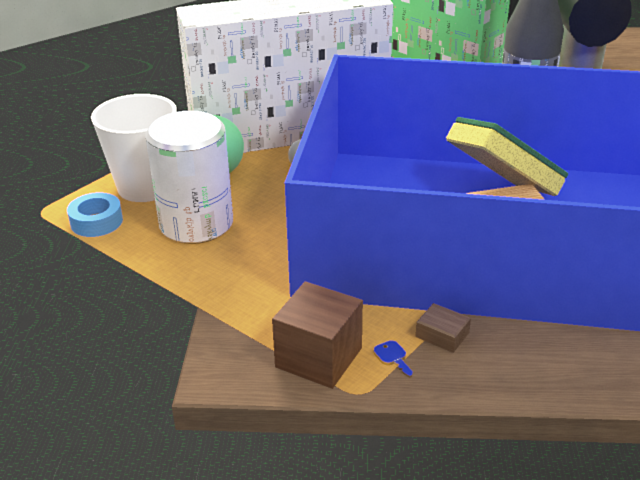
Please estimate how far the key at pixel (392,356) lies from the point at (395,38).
0.532 m

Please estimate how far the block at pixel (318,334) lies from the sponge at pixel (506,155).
0.283 m

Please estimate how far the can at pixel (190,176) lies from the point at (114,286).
1.463 m

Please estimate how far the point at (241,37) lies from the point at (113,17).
2.969 m

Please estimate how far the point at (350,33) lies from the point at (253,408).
0.455 m

